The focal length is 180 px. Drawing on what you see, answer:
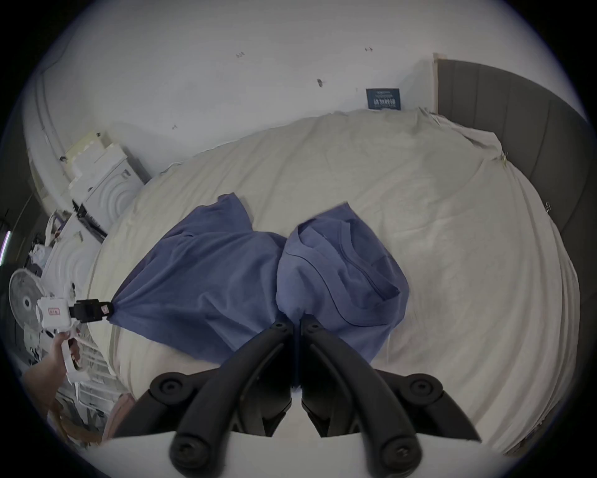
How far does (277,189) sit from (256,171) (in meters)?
0.148

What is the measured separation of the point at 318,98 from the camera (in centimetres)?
70.3

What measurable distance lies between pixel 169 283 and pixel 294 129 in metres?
0.698

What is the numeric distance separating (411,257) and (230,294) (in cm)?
24.8

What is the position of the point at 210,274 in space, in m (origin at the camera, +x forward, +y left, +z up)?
(0.259, 0.142, -0.057)

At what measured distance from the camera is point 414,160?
0.316 metres

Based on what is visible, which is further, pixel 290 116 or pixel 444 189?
pixel 290 116

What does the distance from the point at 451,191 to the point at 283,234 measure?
0.323m

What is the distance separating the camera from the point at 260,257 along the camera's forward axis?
0.772ft

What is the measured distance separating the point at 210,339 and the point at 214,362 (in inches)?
1.32

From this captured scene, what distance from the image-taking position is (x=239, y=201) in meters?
0.370

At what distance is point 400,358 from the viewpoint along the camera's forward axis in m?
0.144

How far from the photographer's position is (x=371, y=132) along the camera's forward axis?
455 millimetres

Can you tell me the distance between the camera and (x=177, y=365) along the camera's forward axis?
0.190 m

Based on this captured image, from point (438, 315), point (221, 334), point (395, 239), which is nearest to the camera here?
point (438, 315)

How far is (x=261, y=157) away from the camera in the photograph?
525 millimetres

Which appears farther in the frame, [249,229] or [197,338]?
[249,229]

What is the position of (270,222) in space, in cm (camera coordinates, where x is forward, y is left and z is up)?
(31.9, 5.2, 3.0)

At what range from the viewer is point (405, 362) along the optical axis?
14.0 cm

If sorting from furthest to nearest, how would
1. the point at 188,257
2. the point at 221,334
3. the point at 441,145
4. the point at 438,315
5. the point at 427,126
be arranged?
the point at 427,126, the point at 441,145, the point at 188,257, the point at 221,334, the point at 438,315

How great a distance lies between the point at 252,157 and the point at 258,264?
1.501 feet

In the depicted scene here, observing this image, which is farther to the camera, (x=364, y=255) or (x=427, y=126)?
(x=427, y=126)

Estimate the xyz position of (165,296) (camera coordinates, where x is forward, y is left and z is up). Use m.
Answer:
(0.246, 0.237, -0.102)
